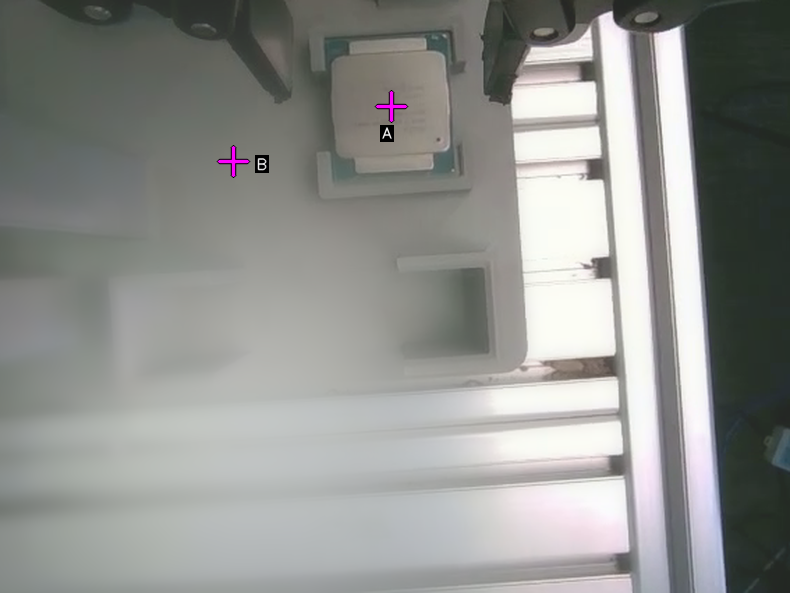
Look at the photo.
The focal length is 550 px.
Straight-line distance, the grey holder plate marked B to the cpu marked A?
Approximately 2.6 inches

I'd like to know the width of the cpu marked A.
Approximately 1.7 inches

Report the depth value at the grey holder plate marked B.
Approximately 8.5 inches

